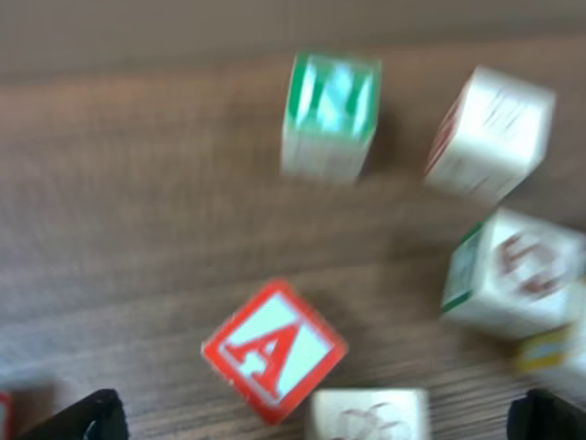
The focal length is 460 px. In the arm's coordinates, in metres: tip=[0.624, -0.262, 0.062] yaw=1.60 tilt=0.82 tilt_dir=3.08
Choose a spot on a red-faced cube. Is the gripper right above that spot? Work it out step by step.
Red-faced cube: at (275, 348)
Spot straight below the gripper: (308, 416)
Error right in the picture ≈ -0.010 m
Error up in the picture ≈ 0.017 m
Picture right, in the arm's axes = (cos(yaw), sin(yaw)) = (cos(1.60), sin(1.60)) = (-0.029, 1.000)
Picture up, in the arm's axes = (-sin(yaw), cos(yaw)) = (-1.000, -0.029)
Move = error right × picture right + error up × picture up = -0.010 × (-0.029, 1.000) + 0.017 × (-1.000, -0.029) = (-0.017, -0.010) m
Goal = tip + move = (0.624, -0.262) + (-0.017, -0.010) = (0.607, -0.272) m
Distance to move = √((-0.017)² + (-0.010)²) = 0.01972 m
Lined up (within 0.02 m)? 0.01972 < 0.02, so yes
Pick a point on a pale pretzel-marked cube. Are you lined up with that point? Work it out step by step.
Pale pretzel-marked cube: at (512, 286)
Spot straight below the gripper: (308, 416)
Error right in the picture ≈ 0.062 m
Error up in the picture ≈ 0.039 m
Picture right, in the arm's axes = (cos(yaw), sin(yaw)) = (cos(1.60), sin(1.60)) = (-0.029, 1.000)
Picture up, in the arm's axes = (-sin(yaw), cos(yaw)) = (-1.000, -0.029)
Move = error right × picture right + error up × picture up = 0.062 × (-0.029, 1.000) + 0.039 × (-1.000, -0.029) = (-0.041, 0.061) m
Goal = tip + move = (0.624, -0.262) + (-0.041, 0.061) = (0.583, -0.201) m
Distance to move = √((-0.041)² + 0.061²) = 0.073 m
Lined up (within 0.02 m)? 0.073 ≥ 0.02, so no
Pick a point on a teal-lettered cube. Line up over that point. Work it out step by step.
Teal-lettered cube: at (332, 98)
Spot straight below the gripper: (308, 416)
Error right in the picture ≈ 0.005 m
Error up in the picture ≈ 0.107 m
Picture right, in the arm's axes = (cos(yaw), sin(yaw)) = (cos(1.60), sin(1.60)) = (-0.029, 1.000)
Picture up, in the arm's axes = (-sin(yaw), cos(yaw)) = (-1.000, -0.029)
Move = error right × picture right + error up × picture up = 0.005 × (-0.029, 1.000) + 0.107 × (-1.000, -0.029) = (-0.107, 0.002) m
Goal = tip + move = (0.624, -0.262) + (-0.107, 0.002) = (0.517, -0.260) m
Distance to move = √((-0.107)² + 0.002²) = 0.107 m
Lined up before the move (within 0.02 m)? 0.107 ≥ 0.02, so no
